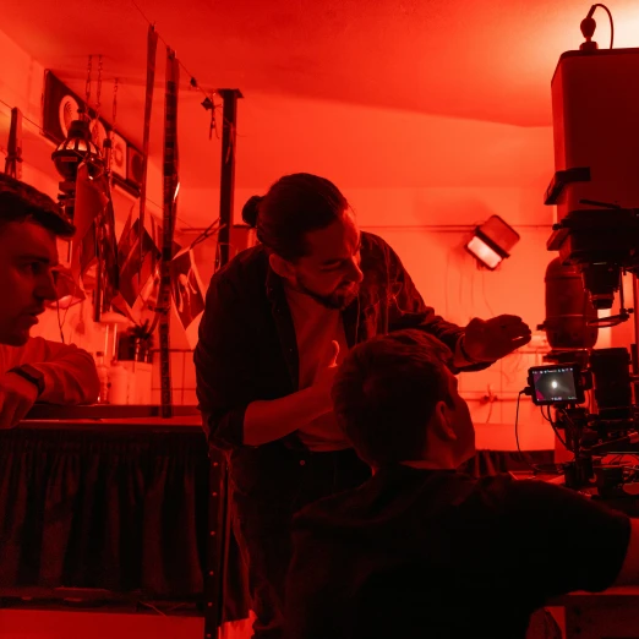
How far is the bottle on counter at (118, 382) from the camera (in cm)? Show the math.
Edge pixels: (121, 361), (118, 404)
Physical size ≈ 18.8 cm
Apparent size = √((121 - 118)² + (404 - 361)²) = 43 px
Focal length ≈ 680 px
Distance from the camera = focal length · physical size / apparent size = 680 · 18.8 / 43 = 297.3 cm
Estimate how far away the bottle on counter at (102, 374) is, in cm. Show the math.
Edge pixels: (101, 351), (105, 403)
Physical size ≈ 22.1 cm
Apparent size = √((105 - 101)² + (403 - 351)²) = 52 px
Distance from the camera = focal length · physical size / apparent size = 680 · 22.1 / 52 = 289.0 cm
